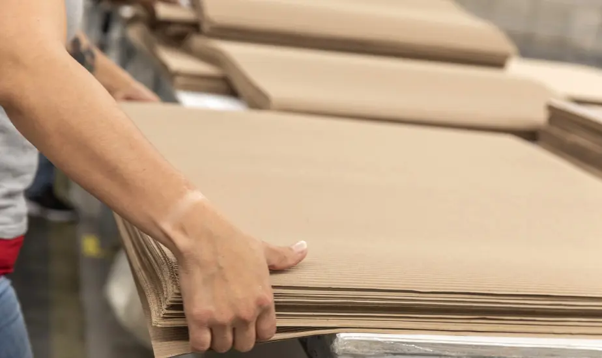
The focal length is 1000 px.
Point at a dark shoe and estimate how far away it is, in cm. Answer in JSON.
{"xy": [51, 207], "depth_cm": 323.4}
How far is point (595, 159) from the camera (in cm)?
207.4
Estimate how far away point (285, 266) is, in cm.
143.4
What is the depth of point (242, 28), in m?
2.450
